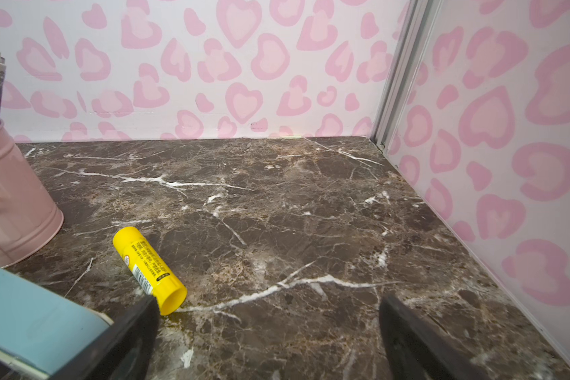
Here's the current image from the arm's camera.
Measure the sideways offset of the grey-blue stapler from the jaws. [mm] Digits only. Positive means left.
163
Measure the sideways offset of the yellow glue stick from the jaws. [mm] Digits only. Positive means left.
106
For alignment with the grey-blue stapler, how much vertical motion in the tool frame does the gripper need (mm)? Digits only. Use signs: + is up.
-47
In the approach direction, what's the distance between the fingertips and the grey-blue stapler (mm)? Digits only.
32
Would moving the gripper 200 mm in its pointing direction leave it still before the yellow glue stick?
no
